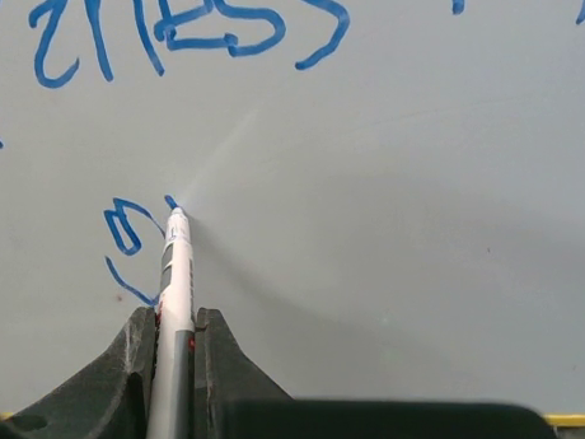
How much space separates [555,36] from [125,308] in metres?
0.17

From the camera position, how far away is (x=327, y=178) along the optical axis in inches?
7.25

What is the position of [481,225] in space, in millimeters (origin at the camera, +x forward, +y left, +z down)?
(188, -59, 2)

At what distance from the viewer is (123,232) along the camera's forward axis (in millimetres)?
204

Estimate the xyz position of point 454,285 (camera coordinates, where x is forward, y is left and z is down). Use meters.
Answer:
(0.202, -0.055, 0.023)

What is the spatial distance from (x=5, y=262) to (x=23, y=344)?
0.05 meters

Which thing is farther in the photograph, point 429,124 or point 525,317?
point 525,317

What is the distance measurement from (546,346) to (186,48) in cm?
16.4

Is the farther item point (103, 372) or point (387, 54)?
point (387, 54)

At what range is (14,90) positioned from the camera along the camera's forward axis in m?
0.18

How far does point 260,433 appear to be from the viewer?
1.29 inches

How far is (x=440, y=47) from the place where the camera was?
16.1cm

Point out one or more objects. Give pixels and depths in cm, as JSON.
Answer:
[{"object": "whiteboard", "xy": [454, 224], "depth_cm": 18.9}, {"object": "marker", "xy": [176, 327], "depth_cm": 12.4}]

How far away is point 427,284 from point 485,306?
0.86 inches

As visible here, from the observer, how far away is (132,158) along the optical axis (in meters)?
0.19

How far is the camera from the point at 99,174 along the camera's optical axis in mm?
191

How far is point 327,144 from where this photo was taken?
0.18 meters
